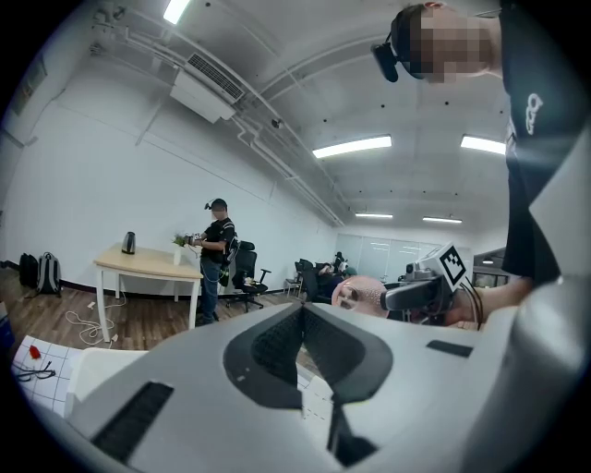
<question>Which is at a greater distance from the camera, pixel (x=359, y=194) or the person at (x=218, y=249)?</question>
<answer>The farther one is pixel (x=359, y=194).</answer>
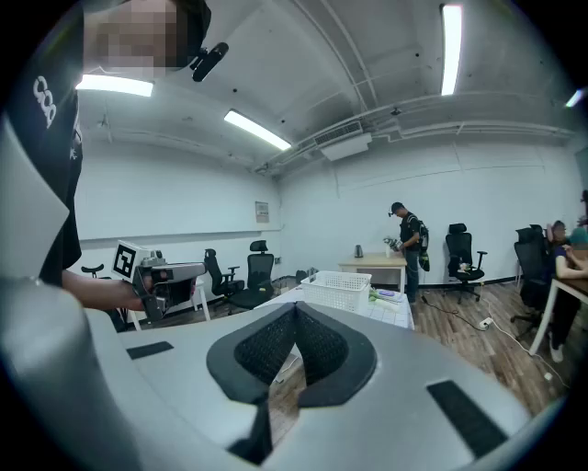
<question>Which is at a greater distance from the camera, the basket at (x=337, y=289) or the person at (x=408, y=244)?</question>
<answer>The farther one is the person.</answer>
